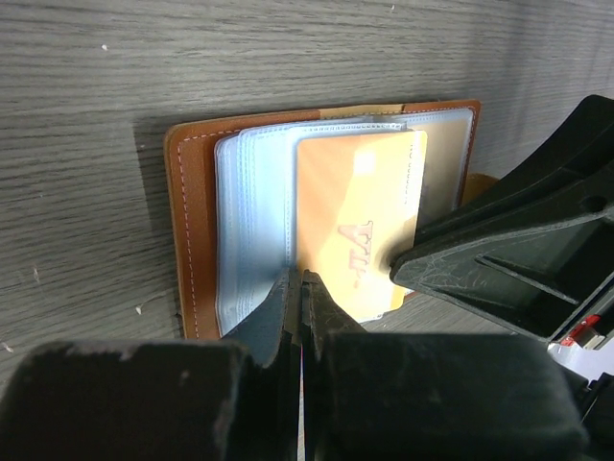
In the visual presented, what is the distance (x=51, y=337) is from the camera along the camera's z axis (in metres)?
0.109

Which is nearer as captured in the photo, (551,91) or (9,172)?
(9,172)

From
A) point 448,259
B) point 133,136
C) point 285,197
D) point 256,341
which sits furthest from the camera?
point 448,259

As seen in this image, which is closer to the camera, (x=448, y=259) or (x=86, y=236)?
(x=86, y=236)

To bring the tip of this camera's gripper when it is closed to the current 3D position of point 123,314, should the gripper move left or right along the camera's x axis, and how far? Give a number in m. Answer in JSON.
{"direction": "left", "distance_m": 0.056}

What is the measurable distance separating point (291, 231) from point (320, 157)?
29 mm

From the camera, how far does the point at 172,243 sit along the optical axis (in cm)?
12.2

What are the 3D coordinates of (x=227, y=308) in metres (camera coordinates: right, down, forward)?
(-0.029, 0.028, 0.139)

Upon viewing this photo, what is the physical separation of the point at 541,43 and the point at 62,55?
24.9cm

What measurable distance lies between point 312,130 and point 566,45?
0.220 meters

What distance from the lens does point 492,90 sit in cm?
20.7

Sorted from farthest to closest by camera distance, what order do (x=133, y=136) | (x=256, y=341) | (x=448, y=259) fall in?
(x=448, y=259), (x=133, y=136), (x=256, y=341)

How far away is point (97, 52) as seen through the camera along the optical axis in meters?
0.093

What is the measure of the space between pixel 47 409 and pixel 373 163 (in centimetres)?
13.0

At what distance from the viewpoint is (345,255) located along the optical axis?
6.15 inches

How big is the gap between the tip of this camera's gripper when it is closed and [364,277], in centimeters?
3.2

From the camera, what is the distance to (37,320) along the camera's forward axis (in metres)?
0.105

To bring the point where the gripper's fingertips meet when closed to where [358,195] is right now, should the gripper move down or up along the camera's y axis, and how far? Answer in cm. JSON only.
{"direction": "up", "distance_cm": 3.3}

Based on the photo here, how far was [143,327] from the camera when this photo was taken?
0.126m

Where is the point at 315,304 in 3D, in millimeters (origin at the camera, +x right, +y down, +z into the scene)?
(2, 20, 102)

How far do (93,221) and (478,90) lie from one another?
0.628 ft

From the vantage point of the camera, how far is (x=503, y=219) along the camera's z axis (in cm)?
15.3

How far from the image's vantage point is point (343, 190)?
143 mm

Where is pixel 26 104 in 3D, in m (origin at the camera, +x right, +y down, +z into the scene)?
(-0.066, -0.030, 0.088)

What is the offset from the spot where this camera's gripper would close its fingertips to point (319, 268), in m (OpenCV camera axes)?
(0.008, -0.004, 0.005)

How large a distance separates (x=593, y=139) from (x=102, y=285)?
0.640 ft

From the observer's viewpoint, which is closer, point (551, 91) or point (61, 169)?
point (61, 169)
